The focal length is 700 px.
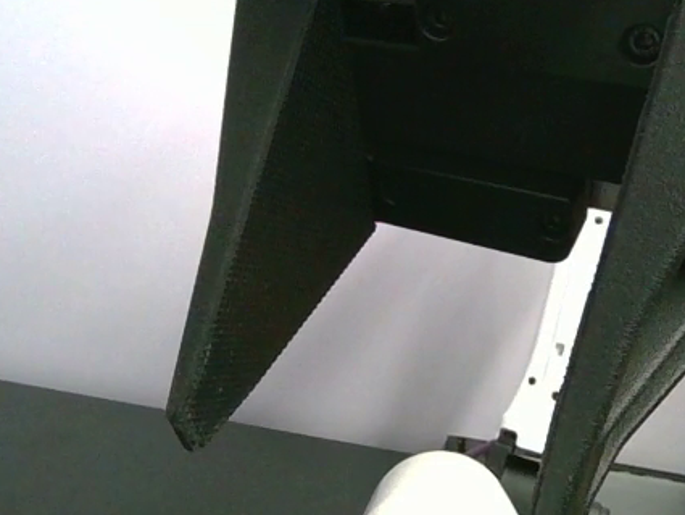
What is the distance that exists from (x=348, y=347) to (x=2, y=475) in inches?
12.90

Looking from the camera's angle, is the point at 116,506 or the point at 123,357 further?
the point at 123,357

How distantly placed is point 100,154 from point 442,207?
661 millimetres

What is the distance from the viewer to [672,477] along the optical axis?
2.437 feet

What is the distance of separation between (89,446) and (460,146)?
2.022 ft

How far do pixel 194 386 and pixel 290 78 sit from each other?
5.9cm

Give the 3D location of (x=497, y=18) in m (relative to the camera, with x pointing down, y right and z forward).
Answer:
(-0.045, 0.029, 0.128)

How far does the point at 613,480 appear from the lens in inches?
28.50

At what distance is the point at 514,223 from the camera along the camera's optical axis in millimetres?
156

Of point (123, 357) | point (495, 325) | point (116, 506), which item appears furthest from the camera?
point (123, 357)

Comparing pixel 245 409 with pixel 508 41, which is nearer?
pixel 508 41

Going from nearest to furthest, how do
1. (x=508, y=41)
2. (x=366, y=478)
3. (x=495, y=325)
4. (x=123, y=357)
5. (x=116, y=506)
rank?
(x=508, y=41), (x=116, y=506), (x=366, y=478), (x=495, y=325), (x=123, y=357)

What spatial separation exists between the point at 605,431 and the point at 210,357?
70 millimetres

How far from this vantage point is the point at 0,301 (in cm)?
80.2

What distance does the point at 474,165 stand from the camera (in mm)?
155

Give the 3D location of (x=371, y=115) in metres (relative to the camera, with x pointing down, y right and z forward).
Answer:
(-0.032, 0.007, 0.158)

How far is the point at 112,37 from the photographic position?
2.423ft

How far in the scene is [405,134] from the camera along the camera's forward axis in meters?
0.158

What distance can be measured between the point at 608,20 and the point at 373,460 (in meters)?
0.648

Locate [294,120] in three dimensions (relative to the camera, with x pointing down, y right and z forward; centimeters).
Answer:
(-2.6, -0.9, 13.5)

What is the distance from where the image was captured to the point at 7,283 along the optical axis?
0.798 metres

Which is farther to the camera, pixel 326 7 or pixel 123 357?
pixel 123 357

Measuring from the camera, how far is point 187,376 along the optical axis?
0.131m
